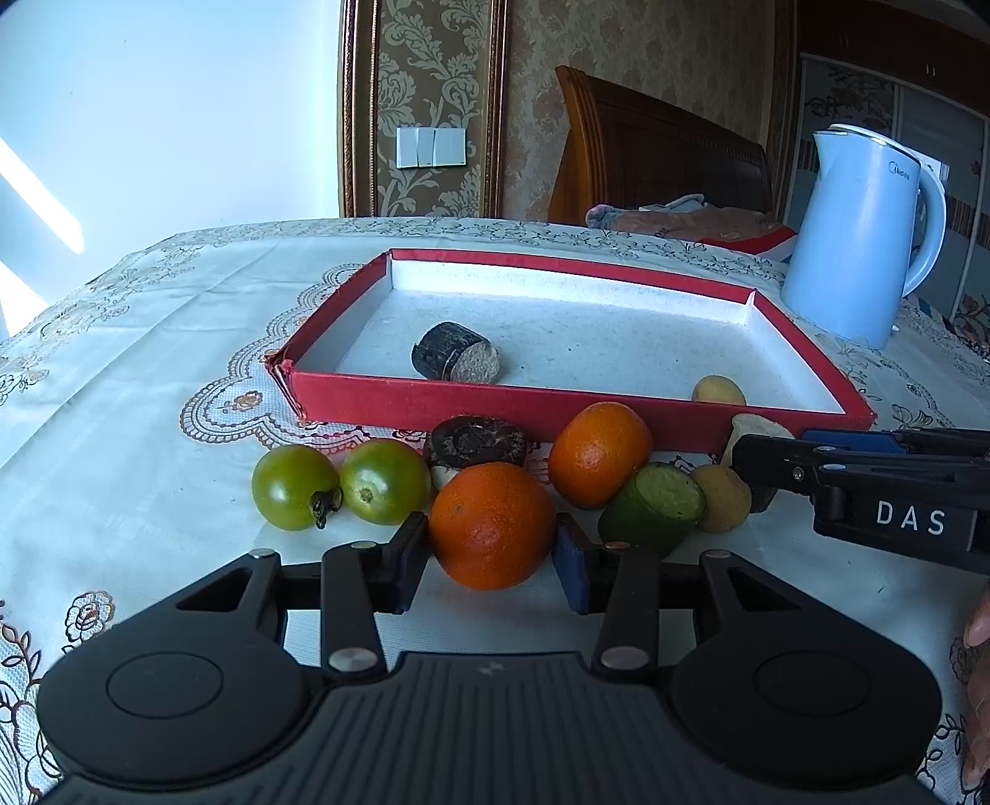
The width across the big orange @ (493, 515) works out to 3.7 centimeters.
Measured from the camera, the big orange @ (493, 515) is 13.1 centimeters away.
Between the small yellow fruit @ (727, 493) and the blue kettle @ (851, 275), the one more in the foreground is the small yellow fruit.
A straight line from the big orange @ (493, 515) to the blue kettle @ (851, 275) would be 47.1 centimeters long.
